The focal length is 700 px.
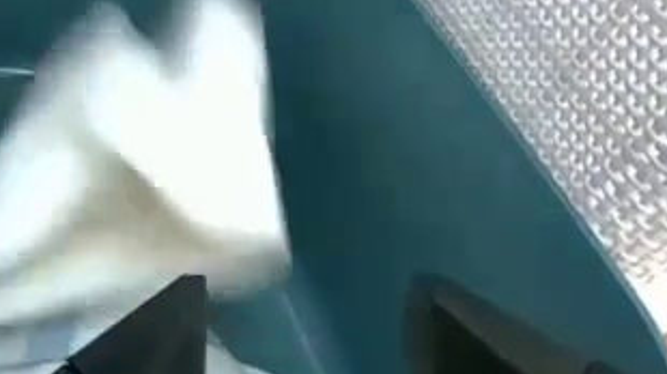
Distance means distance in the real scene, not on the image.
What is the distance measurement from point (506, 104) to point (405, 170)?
0.043m

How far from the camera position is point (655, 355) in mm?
171

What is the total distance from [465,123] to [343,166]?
0.195 feet

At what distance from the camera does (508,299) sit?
20.6 cm

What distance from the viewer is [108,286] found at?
0.189 m

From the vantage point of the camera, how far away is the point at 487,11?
206 mm

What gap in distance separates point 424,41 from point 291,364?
0.126 meters

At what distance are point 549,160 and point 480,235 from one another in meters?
0.031

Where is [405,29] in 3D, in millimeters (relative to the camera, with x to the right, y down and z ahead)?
(22, -50, 228)

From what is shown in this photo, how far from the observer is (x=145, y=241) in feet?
0.616

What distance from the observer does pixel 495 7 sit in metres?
0.203

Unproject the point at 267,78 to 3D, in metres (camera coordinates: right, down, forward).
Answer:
(-0.028, -0.045, 0.290)

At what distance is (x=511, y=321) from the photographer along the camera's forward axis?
0.090 metres

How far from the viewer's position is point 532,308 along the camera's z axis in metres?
0.200

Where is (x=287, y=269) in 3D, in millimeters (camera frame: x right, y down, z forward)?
(-19, 33, 283)

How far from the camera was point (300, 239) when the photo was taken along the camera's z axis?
28.3cm

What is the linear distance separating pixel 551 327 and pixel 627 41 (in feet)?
0.250

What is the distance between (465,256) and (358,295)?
5.3 cm
